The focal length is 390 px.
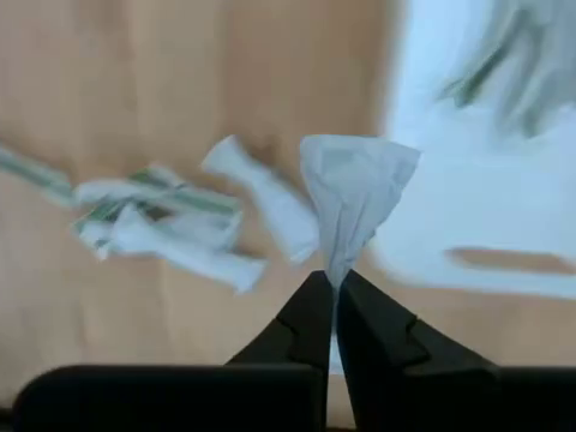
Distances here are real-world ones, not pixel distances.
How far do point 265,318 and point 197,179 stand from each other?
104 millimetres

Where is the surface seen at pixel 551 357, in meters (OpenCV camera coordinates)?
(0.180, 0.097, 0.259)

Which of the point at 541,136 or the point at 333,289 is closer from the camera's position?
the point at 333,289

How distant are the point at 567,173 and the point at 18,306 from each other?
1.157 ft

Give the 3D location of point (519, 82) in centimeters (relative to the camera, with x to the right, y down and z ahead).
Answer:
(11.3, -6.6, 18.7)

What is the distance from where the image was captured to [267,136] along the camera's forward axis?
0.207 m

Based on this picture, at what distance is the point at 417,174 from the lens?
0.688ft

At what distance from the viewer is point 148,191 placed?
0.221 metres

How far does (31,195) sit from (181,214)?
0.091 meters

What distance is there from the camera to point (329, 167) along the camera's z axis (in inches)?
4.52

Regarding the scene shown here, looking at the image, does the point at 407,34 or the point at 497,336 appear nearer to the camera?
the point at 407,34

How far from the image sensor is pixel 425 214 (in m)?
0.219

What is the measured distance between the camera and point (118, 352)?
0.916ft

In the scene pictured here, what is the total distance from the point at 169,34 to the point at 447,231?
182mm

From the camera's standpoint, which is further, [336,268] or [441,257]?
[441,257]

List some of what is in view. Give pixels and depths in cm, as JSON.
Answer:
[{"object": "pale green-white strip packet", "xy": [353, 192], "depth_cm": 11.3}]

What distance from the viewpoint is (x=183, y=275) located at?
0.247 meters

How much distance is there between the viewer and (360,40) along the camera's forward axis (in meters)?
0.185
